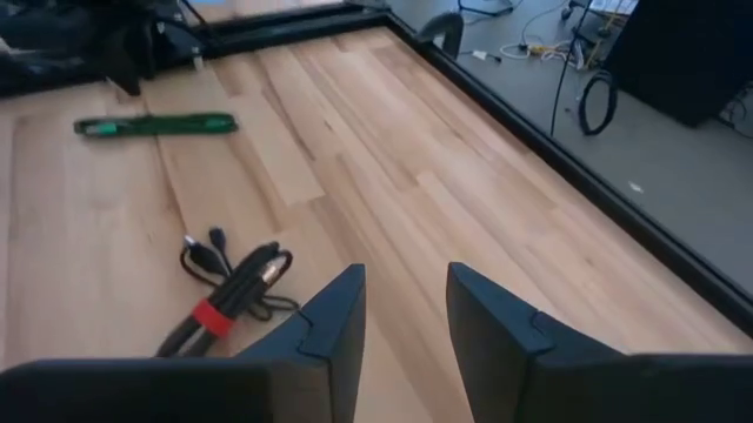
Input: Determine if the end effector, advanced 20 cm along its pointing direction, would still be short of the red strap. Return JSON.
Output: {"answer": false}
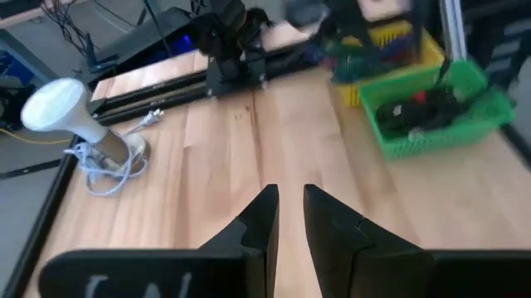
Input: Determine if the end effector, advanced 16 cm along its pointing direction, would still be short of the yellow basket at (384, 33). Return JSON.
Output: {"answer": true}
